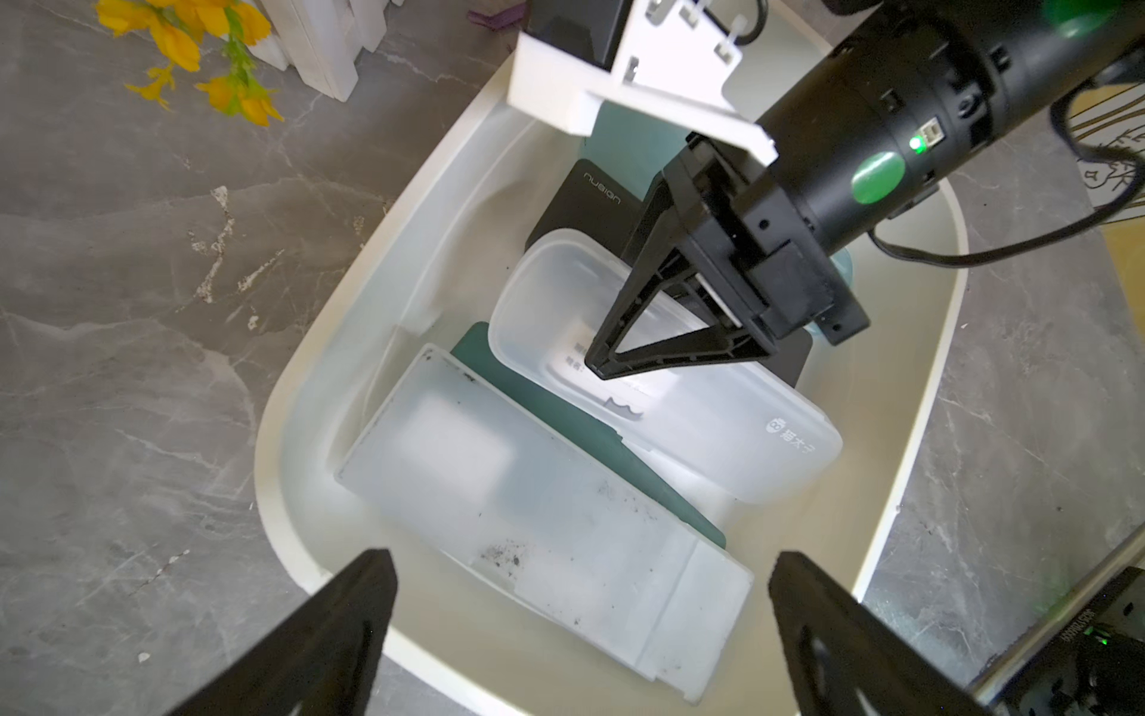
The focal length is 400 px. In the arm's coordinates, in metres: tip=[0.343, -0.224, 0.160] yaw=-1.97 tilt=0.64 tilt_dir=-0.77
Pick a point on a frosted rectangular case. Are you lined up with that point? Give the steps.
Frosted rectangular case: pixel (526, 514)
Spot straight below the gripper: (521, 484)
Offset right in the image: about 0.002 m
Offset up in the image: about -0.013 m
Image right, in the arm's axes = (cos(yaw), sin(yaw)) = (cos(-1.97), sin(-1.97)) = (-0.389, -0.921)
Image up, in the arm's axes = (-sin(yaw), cos(yaw)) = (0.921, -0.389)
Move = offset right * image right + offset up * image up = 0.002 * (-0.389, -0.921) + (-0.013) * (0.921, -0.389) = (-0.013, 0.003) m
New position = tip + move = (0.343, -0.224) + (-0.013, 0.003) = (0.330, -0.221) m
Length of the move = sqrt((-0.013)^2 + 0.003^2) = 0.013 m
Lined up (within 0.02 m)? 0.013 < 0.02, so yes
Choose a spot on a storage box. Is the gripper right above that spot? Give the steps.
Storage box: pixel (333, 371)
Spot straight below the gripper: (521, 484)
Offset right in the image: about -0.081 m
Offset up in the image: about 0.050 m
Image right, in the arm's axes = (cos(yaw), sin(yaw)) = (cos(-1.97), sin(-1.97)) = (-0.389, -0.921)
Image up, in the arm's axes = (-sin(yaw), cos(yaw)) = (0.921, -0.389)
Move = offset right * image right + offset up * image up = -0.081 * (-0.389, -0.921) + 0.050 * (0.921, -0.389) = (0.078, 0.055) m
New position = tip + move = (0.343, -0.224) + (0.078, 0.055) = (0.421, -0.169) m
Length of the move = sqrt(0.078^2 + 0.055^2) = 0.095 m
Lined up (within 0.02 m)? 0.095 >= 0.02, so no
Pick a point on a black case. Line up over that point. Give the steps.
Black case: pixel (576, 204)
Spot straight below the gripper: (521, 484)
Offset right in the image: about 0.036 m
Offset up in the image: about 0.147 m
Image right, in the arm's axes = (cos(yaw), sin(yaw)) = (cos(-1.97), sin(-1.97)) = (-0.389, -0.921)
Image up, in the arm's axes = (-sin(yaw), cos(yaw)) = (0.921, -0.389)
Move = offset right * image right + offset up * image up = 0.036 * (-0.389, -0.921) + 0.147 * (0.921, -0.389) = (0.121, -0.090) m
New position = tip + move = (0.343, -0.224) + (0.121, -0.090) = (0.464, -0.314) m
Length of the move = sqrt(0.121^2 + (-0.090)^2) = 0.151 m
Lined up before moving (within 0.02 m)? 0.151 >= 0.02, so no
